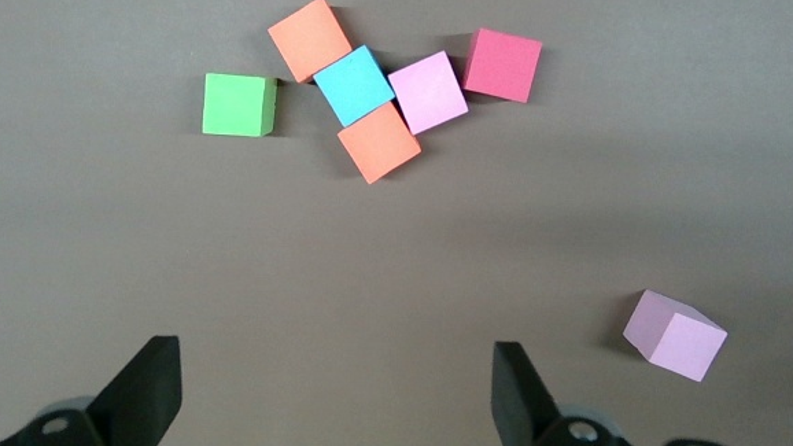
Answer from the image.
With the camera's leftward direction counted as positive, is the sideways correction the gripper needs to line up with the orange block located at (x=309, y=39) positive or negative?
positive

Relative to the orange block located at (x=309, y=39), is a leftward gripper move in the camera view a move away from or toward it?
toward

